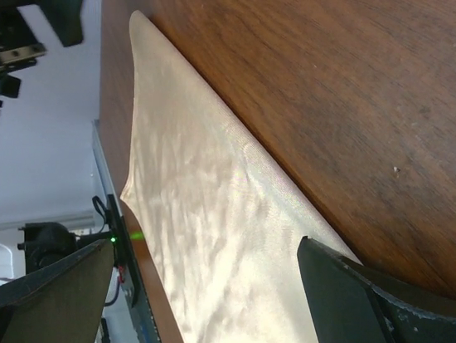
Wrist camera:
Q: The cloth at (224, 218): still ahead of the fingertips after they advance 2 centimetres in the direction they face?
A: yes
